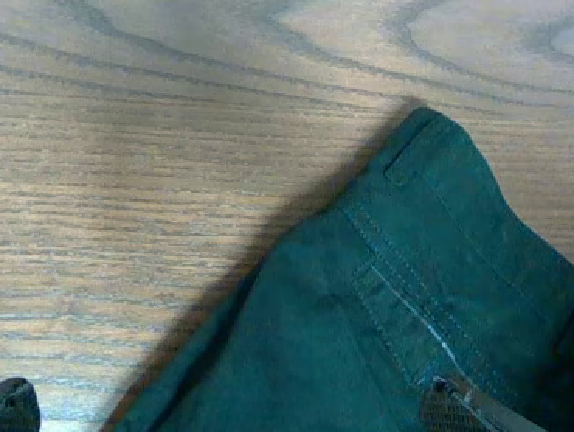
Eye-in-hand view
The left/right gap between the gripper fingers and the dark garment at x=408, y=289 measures 0.10 meters to the right.
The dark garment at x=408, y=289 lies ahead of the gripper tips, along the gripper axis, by 0.17 meters.
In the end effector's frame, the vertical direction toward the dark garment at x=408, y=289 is down.
